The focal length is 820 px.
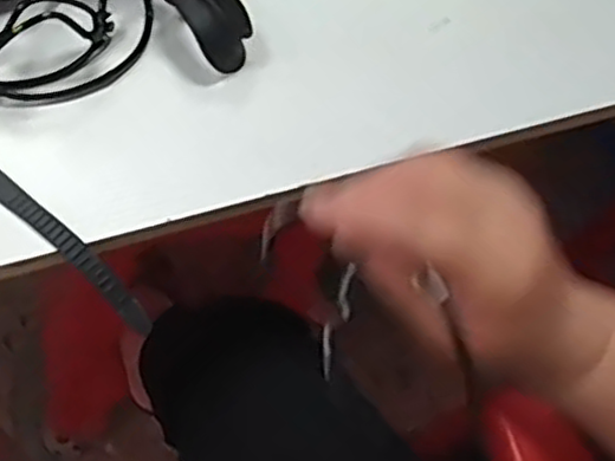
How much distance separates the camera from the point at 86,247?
43.9 centimetres

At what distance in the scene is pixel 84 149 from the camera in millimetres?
478

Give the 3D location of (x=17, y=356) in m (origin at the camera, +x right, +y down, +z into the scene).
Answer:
(-0.427, 0.188, 1.189)

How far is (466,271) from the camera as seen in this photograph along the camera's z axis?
0.390 m

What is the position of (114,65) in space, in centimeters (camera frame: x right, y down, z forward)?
(-12.6, -10.7, 51.8)

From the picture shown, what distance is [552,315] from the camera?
40.8cm

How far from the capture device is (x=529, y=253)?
404 mm

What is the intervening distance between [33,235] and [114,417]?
0.775 m

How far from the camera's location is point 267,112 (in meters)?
0.522

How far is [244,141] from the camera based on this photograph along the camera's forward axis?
1.658 feet

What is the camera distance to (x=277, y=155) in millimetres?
506

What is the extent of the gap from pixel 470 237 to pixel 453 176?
0.027 meters

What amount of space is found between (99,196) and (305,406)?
9.40 inches

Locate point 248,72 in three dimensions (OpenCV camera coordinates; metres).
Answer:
(-0.038, -0.105, 0.540)

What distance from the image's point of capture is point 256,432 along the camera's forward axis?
23.15 inches

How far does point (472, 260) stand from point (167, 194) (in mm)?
172
